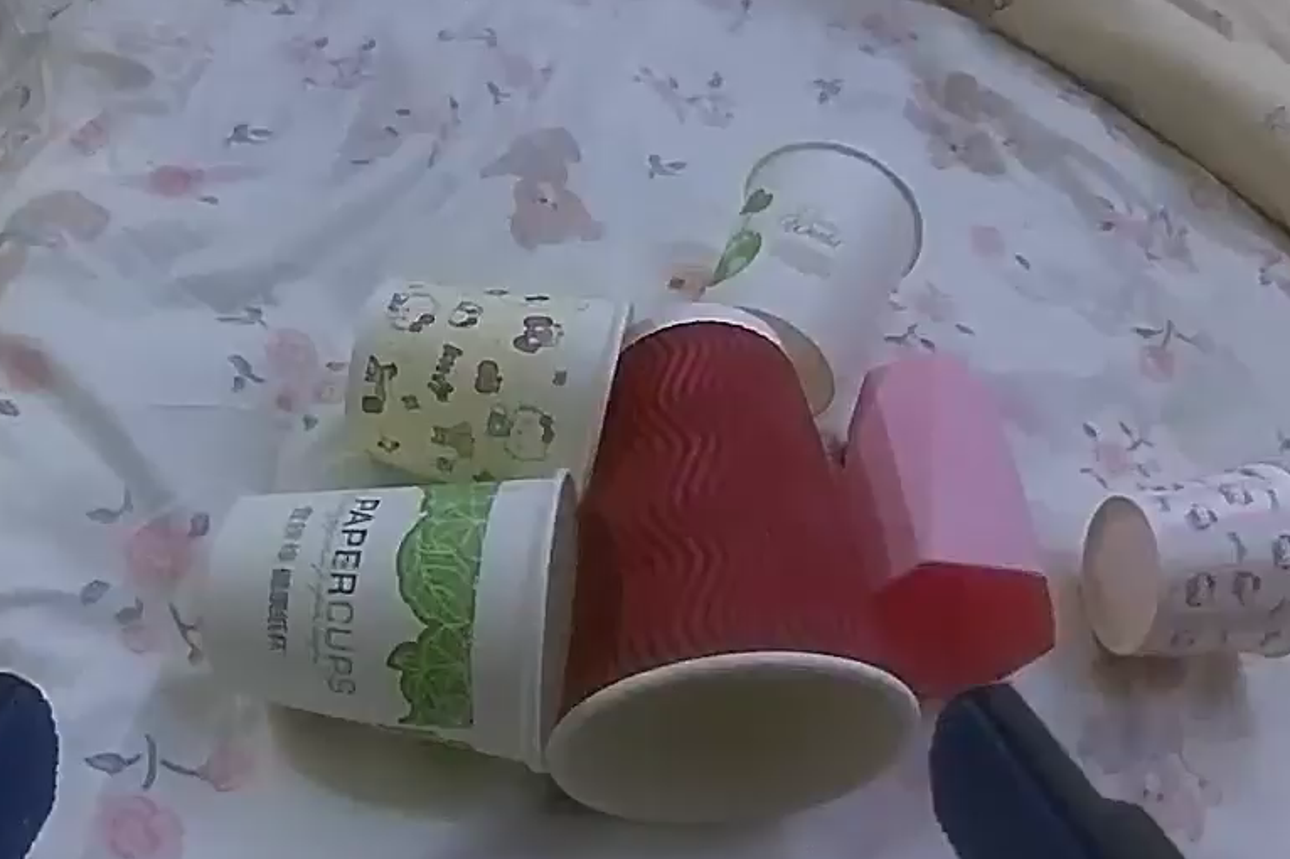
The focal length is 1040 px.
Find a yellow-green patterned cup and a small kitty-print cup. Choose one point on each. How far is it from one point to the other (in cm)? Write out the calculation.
Yellow-green patterned cup: at (477, 389), depth ≈ 27.0 cm
Small kitty-print cup: at (1218, 566), depth ≈ 25.9 cm
Offset in the image plane ≈ 23.4 cm
Depth offset = 27.0 - 25.9 = 1.1 cm
Total distance = sqrt(offset in the image plane^2 + depth offset^2) = sqrt(23.4^2 + 1.1^2) = 23.4 cm
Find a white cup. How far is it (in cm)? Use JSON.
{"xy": [822, 255], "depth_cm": 32.0}
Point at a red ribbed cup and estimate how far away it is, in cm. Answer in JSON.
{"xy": [721, 558], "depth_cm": 22.4}
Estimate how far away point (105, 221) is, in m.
0.332
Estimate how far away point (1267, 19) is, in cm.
50.4
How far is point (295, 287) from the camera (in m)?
0.346
